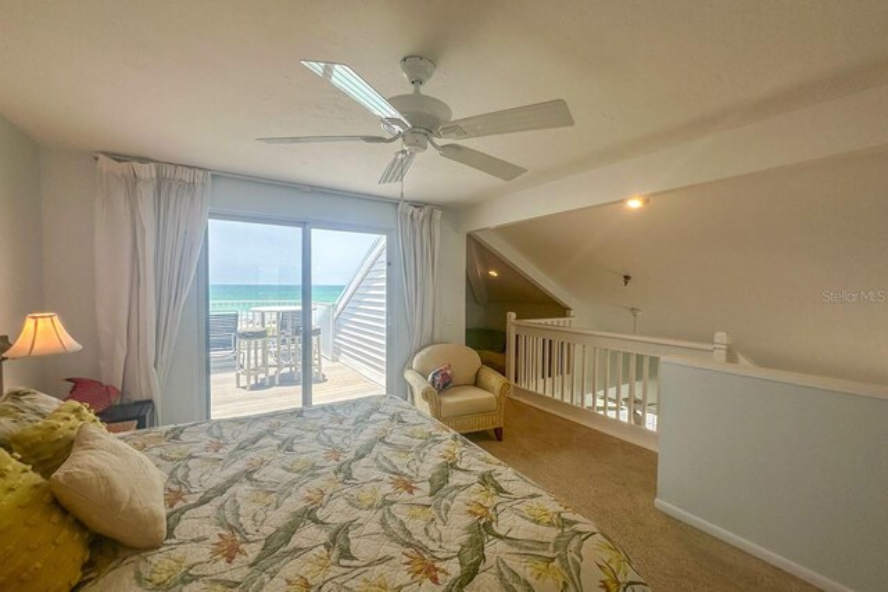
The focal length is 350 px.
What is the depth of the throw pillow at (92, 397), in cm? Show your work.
Endpoints: (65, 380), (118, 401)
Actual size ~ 38.6 cm
Size in the image = sqrt((118 - 65)**2 + (401 - 380)**2) = 57 px
Depth = focal length * actual size / size in the image = 350 * 38.6 / 57 = 237.0 cm
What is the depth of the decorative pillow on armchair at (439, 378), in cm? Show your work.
Endpoints: (429, 382), (453, 372)
Actual size ~ 24.3 cm
Size in the image = sqrt((453 - 429)**2 + (382 - 372)**2) = 26 px
Depth = focal length * actual size / size in the image = 350 * 24.3 / 26 = 327.1 cm
